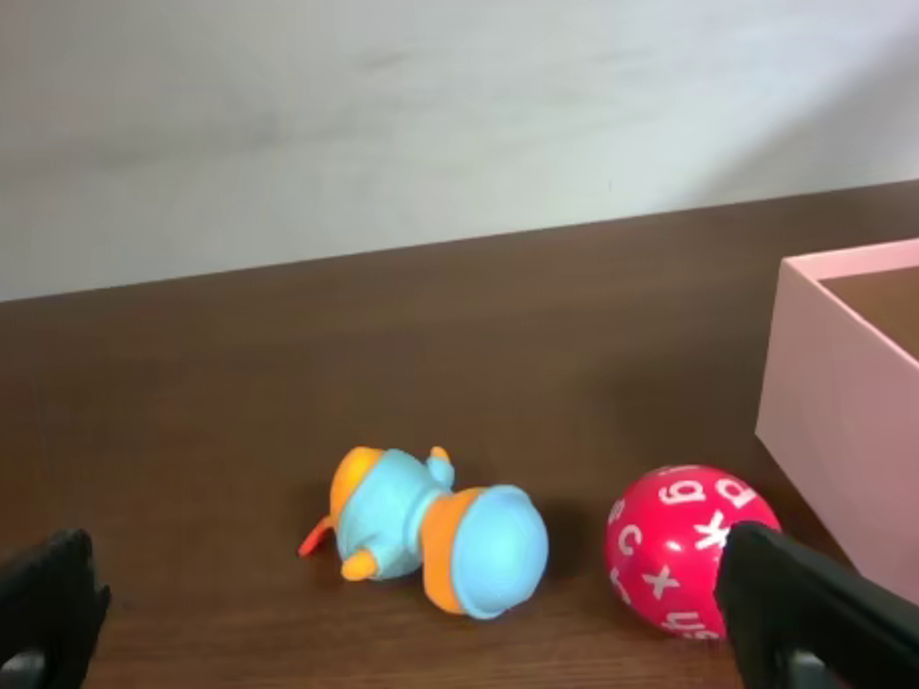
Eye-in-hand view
Suppose this photo were printed on window glass so it reads correctly from indoors. Seen from indoors, is the red ball to the right or left of the blue-and-orange duck toy? -> right
Does dragging the red ball rightward take it away from the middle of the image? -> yes
